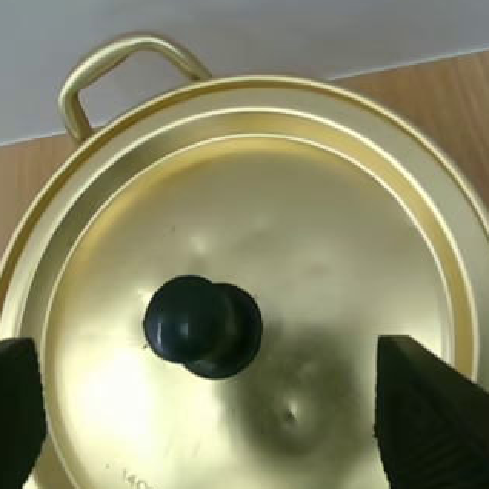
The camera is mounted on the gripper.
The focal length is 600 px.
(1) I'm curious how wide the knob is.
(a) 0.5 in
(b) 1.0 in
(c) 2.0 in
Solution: (b)
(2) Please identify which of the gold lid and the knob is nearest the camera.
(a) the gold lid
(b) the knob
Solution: (b)
